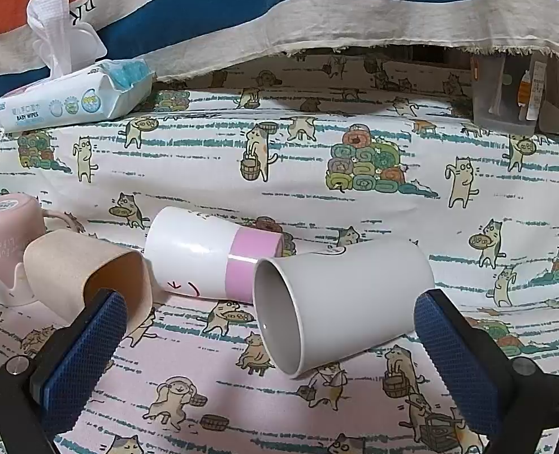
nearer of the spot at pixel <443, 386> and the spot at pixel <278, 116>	spot at pixel <443, 386>
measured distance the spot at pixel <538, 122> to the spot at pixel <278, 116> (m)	0.281
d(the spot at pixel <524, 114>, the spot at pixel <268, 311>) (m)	0.296
